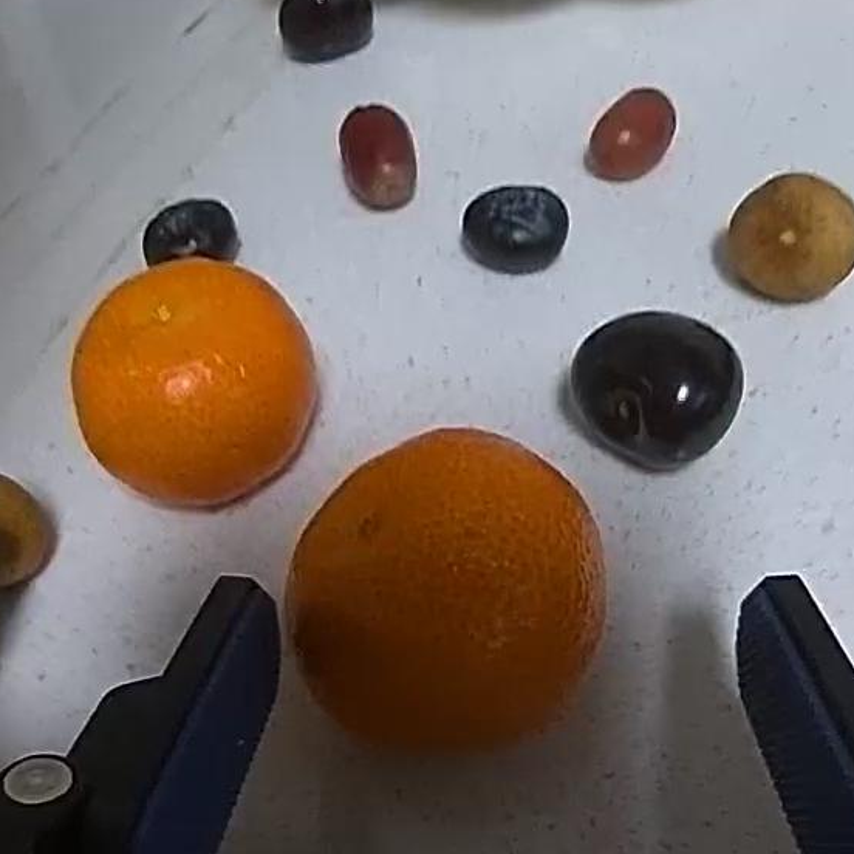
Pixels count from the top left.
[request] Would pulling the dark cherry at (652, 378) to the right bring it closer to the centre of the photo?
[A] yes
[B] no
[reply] [B] no
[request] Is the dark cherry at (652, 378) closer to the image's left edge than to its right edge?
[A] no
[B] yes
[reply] [A] no
